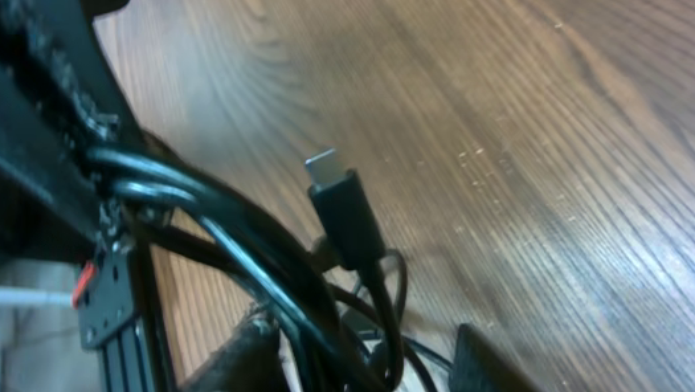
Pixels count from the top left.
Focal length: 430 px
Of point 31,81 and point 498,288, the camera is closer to point 31,81.
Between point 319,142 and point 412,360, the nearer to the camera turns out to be point 412,360.
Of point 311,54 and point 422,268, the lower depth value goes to point 422,268.
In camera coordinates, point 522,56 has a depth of 25 cm.
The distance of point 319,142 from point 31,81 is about 25 cm.
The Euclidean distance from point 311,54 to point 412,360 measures 25 cm.
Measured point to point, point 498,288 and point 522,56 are 14 cm apart.
